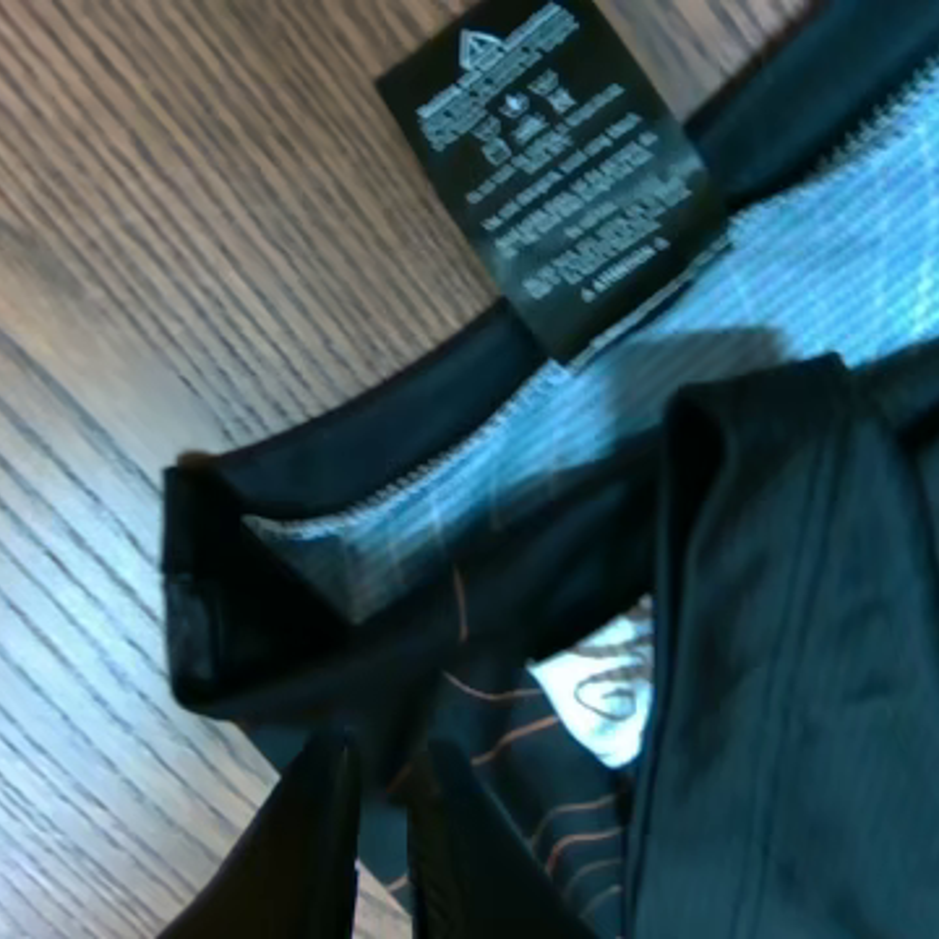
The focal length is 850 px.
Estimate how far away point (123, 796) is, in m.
0.163
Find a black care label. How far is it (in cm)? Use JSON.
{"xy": [546, 134], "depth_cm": 11.6}
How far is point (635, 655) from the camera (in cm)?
13.8
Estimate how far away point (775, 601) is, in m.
0.131
